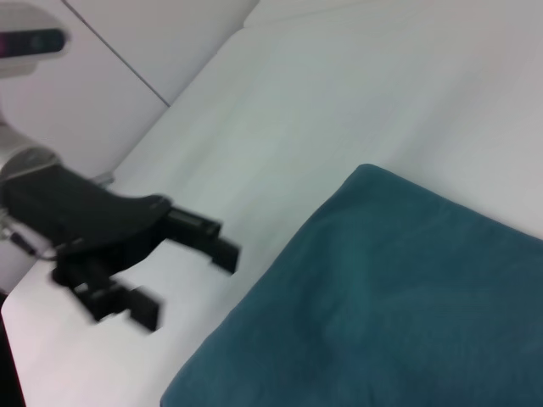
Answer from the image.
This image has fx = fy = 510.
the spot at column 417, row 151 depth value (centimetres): 39
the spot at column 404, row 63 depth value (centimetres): 48
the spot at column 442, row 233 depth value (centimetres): 32
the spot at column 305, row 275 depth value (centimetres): 36
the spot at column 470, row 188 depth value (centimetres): 33
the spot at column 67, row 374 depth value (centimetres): 52
